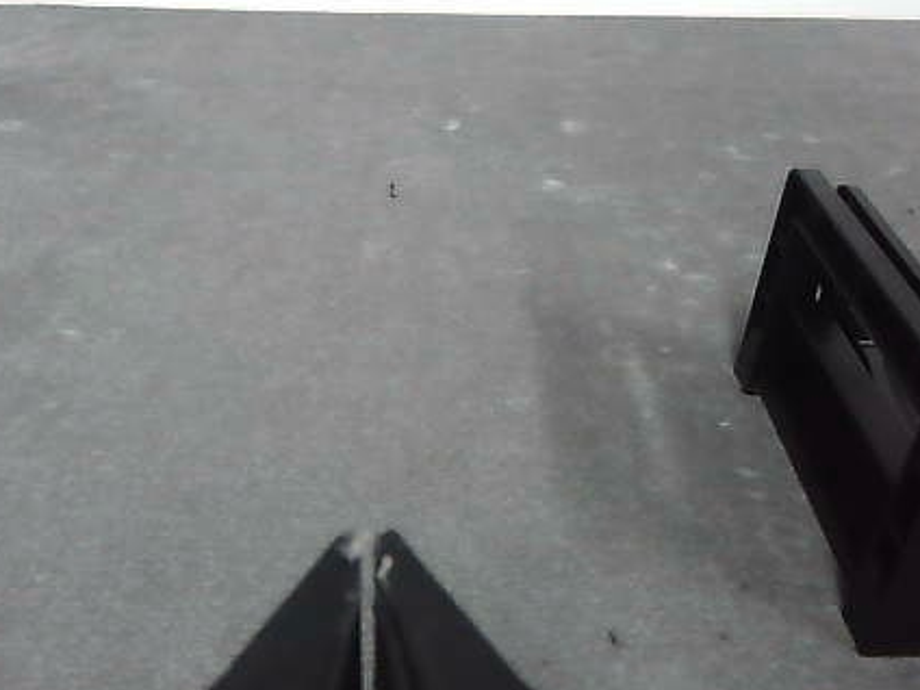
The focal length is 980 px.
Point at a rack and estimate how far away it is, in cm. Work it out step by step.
Pixel: (895, 437)
Opposite edges: (889, 228), (889, 656)
Apparent size = 656 - 228 = 428 px
Physical size ≈ 11.1 cm
Depth = focal length * physical size / apparent size = 980 * 11.1 / 428 = 25.4 cm
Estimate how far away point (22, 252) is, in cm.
42.0
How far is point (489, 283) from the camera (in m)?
0.40
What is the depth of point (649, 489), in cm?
30.0
